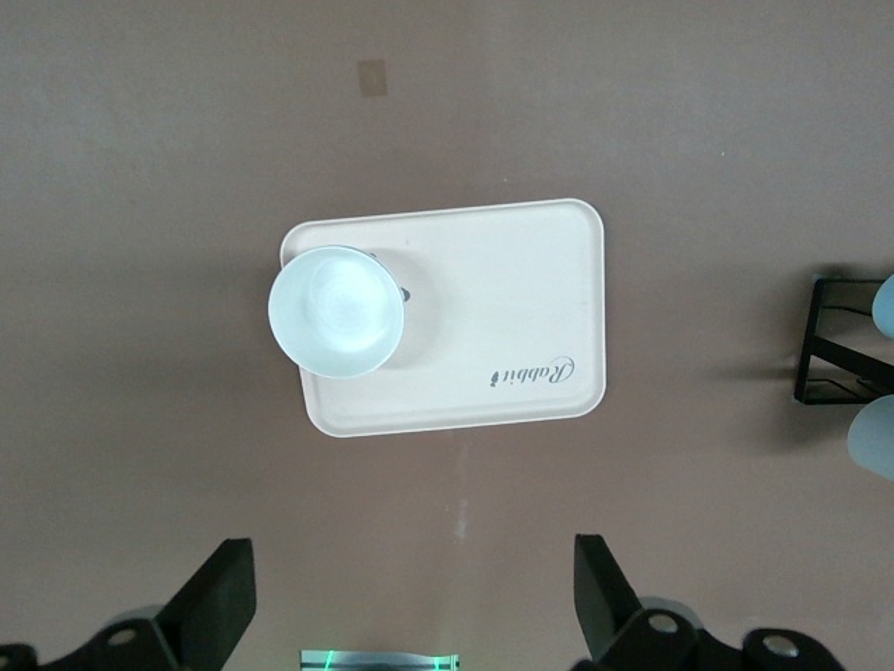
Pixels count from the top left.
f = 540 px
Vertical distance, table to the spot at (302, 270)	40 millimetres
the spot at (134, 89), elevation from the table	0 millimetres
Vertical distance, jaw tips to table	384 millimetres
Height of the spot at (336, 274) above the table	19 millimetres
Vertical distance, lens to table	525 millimetres
